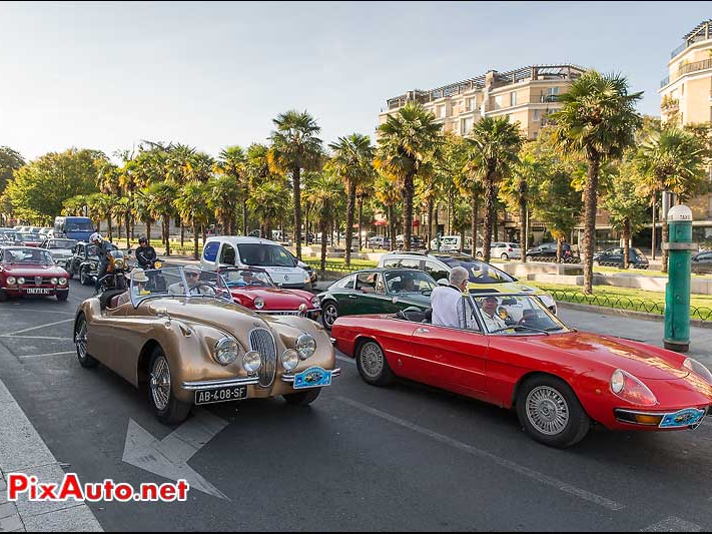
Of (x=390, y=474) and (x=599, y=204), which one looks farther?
(x=599, y=204)

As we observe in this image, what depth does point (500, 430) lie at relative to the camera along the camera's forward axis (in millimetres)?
5770

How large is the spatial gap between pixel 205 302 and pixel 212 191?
33.4 m

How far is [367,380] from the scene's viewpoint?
7585mm

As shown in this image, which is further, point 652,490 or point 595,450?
point 595,450

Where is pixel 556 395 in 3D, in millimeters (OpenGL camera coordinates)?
(1900, -1216, -5319)

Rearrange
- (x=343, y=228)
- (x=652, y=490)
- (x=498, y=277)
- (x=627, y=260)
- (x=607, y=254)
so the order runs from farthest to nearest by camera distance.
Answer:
(x=343, y=228) > (x=607, y=254) > (x=627, y=260) > (x=498, y=277) > (x=652, y=490)

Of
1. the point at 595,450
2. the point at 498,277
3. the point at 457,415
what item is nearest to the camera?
the point at 595,450

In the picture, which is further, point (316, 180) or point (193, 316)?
point (316, 180)

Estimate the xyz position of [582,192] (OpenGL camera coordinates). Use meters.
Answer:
(15.41, 5.05, -38.21)

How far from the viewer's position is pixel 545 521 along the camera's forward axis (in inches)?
152

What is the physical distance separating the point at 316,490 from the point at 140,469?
1498 millimetres

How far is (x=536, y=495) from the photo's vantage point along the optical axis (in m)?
4.26

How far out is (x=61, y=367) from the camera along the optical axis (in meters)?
7.90

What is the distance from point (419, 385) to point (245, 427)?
109 inches

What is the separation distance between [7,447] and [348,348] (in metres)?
4.30

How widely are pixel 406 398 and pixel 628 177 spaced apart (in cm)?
4280

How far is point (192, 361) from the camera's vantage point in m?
5.28

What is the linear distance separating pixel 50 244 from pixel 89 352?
19986 mm

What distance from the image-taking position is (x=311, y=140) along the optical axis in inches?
1152

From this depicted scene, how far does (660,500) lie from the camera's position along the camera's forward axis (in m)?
4.25

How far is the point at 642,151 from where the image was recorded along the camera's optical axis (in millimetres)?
29988

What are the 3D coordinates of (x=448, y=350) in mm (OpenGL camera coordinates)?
(1054, -951, -6396)
